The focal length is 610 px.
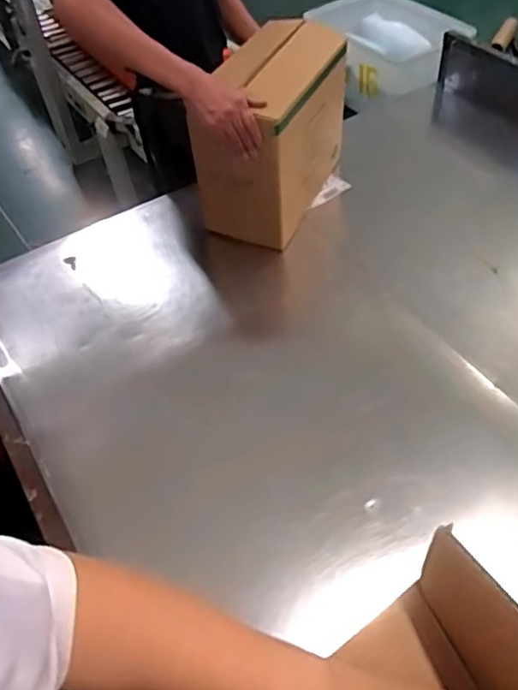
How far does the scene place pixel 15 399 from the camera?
44.86 inches

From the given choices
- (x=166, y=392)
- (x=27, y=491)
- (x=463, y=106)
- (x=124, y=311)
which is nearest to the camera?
(x=27, y=491)

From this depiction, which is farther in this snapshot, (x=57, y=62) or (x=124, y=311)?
(x=57, y=62)

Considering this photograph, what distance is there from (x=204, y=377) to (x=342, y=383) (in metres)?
0.267

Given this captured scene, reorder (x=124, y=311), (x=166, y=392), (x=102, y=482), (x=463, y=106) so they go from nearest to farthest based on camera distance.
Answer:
1. (x=102, y=482)
2. (x=166, y=392)
3. (x=124, y=311)
4. (x=463, y=106)

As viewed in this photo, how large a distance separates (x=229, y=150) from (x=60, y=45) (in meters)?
1.541

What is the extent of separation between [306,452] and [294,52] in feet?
2.644

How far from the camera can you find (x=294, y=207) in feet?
4.316

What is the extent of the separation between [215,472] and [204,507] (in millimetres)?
58

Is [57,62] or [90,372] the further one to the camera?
[57,62]

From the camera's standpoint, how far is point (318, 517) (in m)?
0.970

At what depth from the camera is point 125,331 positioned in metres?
1.257

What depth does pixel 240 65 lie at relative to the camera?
1184 millimetres

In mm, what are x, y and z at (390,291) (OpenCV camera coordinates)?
(274, -113, 1232)

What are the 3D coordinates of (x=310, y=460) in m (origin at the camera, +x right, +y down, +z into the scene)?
(0.088, 0.188, 1.017)

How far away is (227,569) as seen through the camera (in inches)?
37.65

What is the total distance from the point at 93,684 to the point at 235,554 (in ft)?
1.837

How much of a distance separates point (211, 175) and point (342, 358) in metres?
0.471

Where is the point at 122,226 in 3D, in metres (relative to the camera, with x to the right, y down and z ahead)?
(-0.310, -0.275, 1.398)

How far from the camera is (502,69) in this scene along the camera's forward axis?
1.542 m

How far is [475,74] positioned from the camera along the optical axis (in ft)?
5.301

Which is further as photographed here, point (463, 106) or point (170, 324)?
point (463, 106)

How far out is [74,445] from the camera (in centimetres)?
108.1
